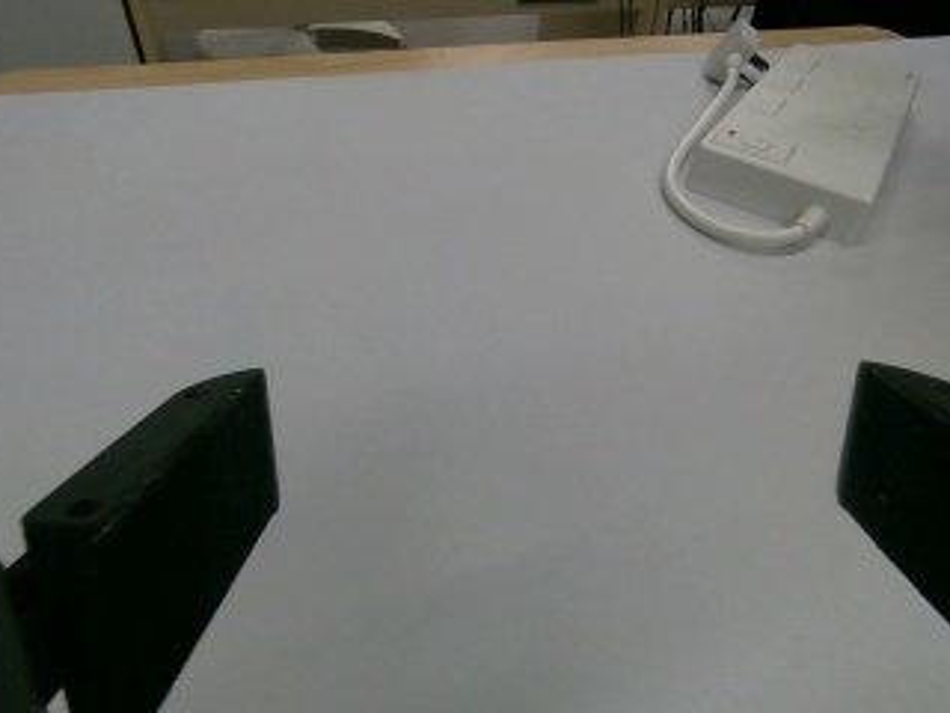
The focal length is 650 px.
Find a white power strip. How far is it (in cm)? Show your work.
Location: (814, 126)
Edges: (734, 106), (888, 161)
Apparent span = √((888 - 734)² + (161 - 106)²) = 164 px
Physical span ≈ 8.3 cm
Depth = focal length · physical span / apparent span = 650 · 8.3 / 164 = 32.9 cm
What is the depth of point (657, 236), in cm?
30.5
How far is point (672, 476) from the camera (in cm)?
20.5
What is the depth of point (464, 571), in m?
0.177
